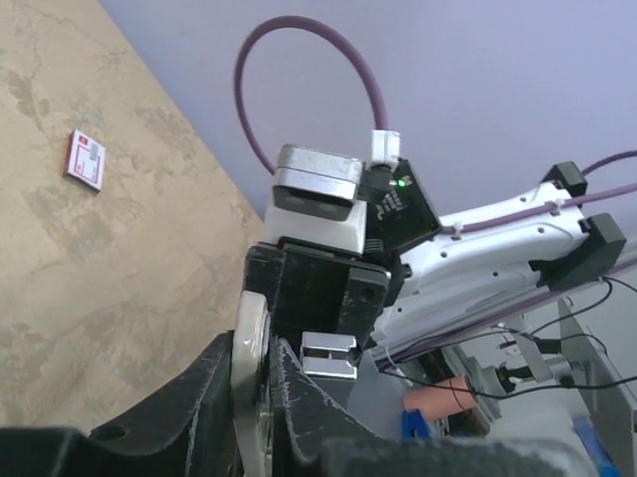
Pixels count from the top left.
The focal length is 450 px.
deeper object, the stapler vs the small pink-and-white card	the small pink-and-white card
the small pink-and-white card physical width	4 cm
